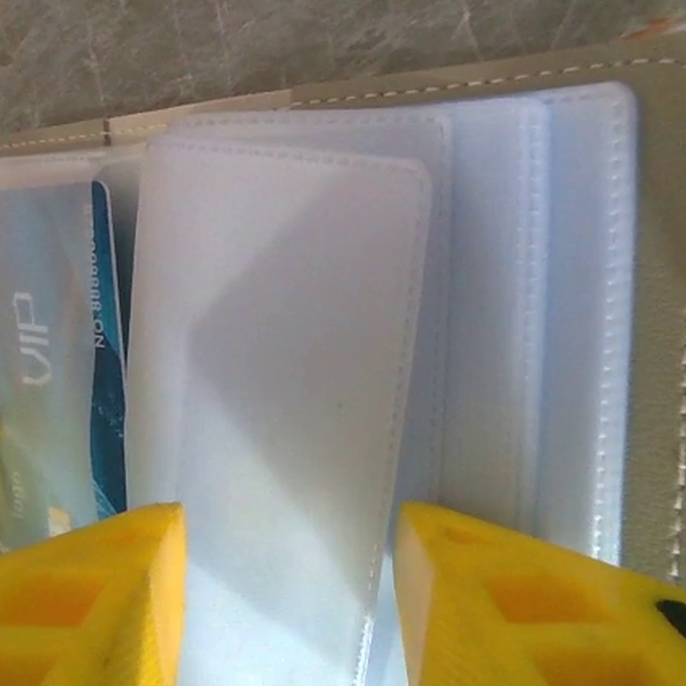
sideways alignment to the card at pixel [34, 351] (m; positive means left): +0.06
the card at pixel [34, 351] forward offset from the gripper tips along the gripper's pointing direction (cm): 5
